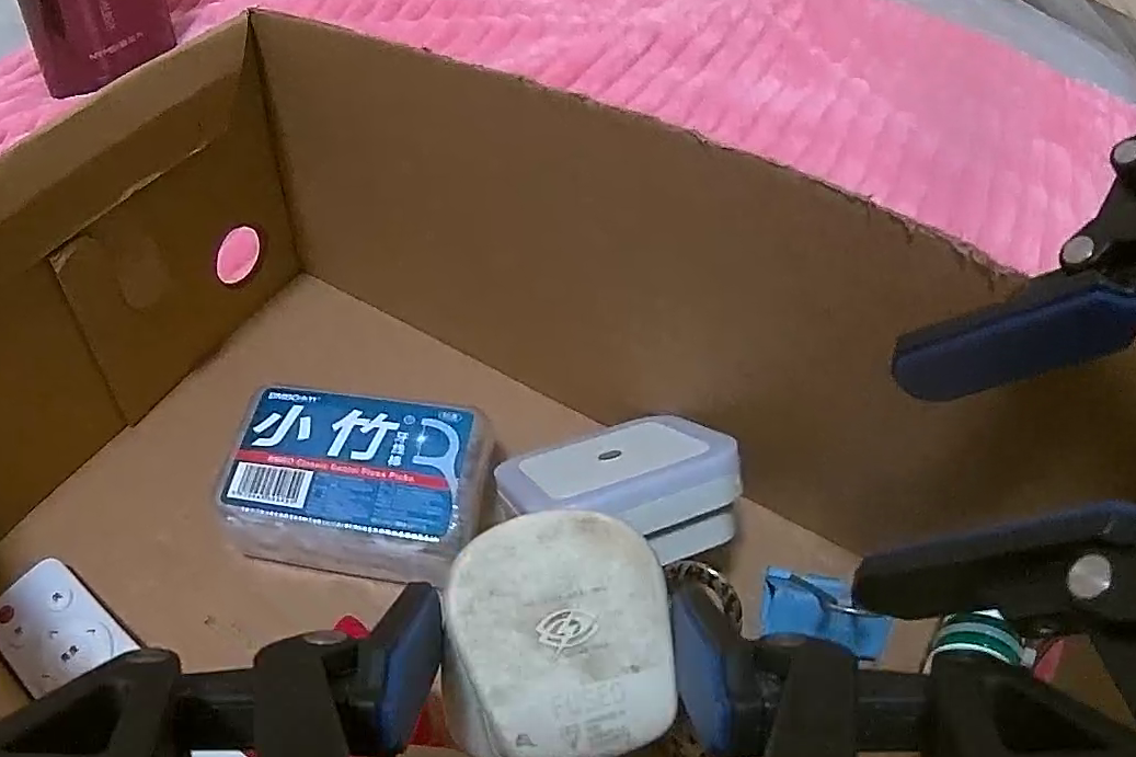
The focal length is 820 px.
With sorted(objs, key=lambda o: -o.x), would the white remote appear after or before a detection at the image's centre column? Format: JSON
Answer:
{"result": "after"}
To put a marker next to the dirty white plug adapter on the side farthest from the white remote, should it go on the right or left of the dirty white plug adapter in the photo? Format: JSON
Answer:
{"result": "right"}
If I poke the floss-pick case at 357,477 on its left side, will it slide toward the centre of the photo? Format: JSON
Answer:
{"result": "yes"}
